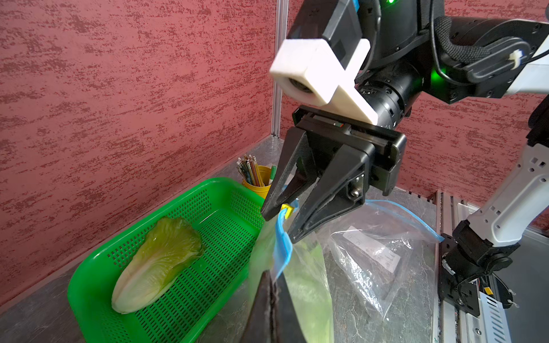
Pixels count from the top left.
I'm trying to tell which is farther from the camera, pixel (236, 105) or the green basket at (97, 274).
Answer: Pixel (236, 105).
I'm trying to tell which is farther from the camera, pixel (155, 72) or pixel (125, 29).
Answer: Pixel (155, 72).
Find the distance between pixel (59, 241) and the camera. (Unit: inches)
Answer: 17.4 inches.
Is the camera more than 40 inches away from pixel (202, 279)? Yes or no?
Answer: No.
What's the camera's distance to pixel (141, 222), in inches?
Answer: 17.1 inches.
